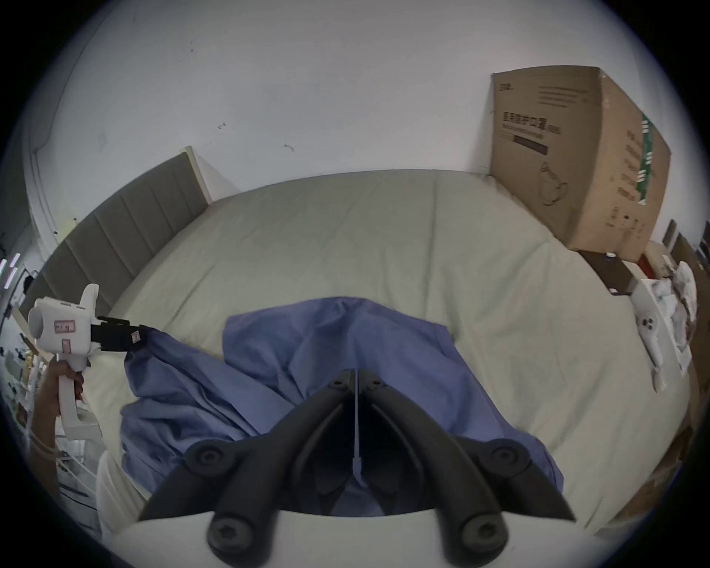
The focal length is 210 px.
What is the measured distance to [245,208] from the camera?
0.728 metres

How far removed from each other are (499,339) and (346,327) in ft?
0.683

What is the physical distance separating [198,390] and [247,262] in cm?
30.0

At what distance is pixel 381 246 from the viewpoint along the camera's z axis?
410 mm

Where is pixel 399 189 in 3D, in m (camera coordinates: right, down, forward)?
(0.146, -0.308, 0.633)

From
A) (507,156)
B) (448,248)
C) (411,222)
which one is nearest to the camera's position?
(448,248)

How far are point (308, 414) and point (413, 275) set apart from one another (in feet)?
0.993

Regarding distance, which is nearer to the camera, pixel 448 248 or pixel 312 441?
pixel 312 441

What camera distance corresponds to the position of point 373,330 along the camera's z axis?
25.4cm

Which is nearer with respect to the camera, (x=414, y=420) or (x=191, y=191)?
(x=414, y=420)

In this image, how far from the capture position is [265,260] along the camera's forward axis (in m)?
0.433

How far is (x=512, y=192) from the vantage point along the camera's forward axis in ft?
1.964

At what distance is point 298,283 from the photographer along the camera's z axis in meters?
0.365

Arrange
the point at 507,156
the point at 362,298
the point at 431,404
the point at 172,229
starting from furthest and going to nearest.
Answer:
1. the point at 172,229
2. the point at 507,156
3. the point at 362,298
4. the point at 431,404

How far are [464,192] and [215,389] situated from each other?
0.794m

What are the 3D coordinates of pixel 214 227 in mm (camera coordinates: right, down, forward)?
(-528, -213, 657)

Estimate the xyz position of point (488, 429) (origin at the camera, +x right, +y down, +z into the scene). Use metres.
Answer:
(0.127, 0.138, 0.142)

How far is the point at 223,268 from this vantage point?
442mm

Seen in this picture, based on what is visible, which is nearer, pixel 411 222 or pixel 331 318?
pixel 331 318

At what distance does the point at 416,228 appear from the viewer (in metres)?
0.447

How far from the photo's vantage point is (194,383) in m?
0.227

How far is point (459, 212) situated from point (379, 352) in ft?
1.440

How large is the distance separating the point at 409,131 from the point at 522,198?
1.722ft
